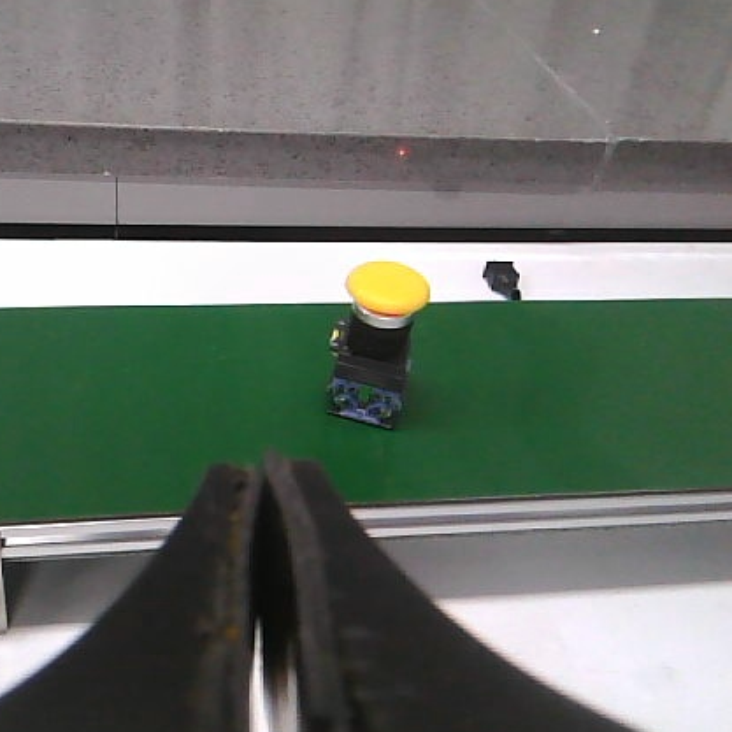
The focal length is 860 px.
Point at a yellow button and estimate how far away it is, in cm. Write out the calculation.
Pixel: (385, 288)
Endpoints: (348, 288), (429, 288)
Apparent span = 429 - 348 = 81 px
Actual span ~ 3.7 cm
Depth = focal length * actual span / apparent span = 860 * 3.7 / 81 = 39.3 cm
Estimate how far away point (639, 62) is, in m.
0.801
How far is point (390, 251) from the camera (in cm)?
68.1
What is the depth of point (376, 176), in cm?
65.3
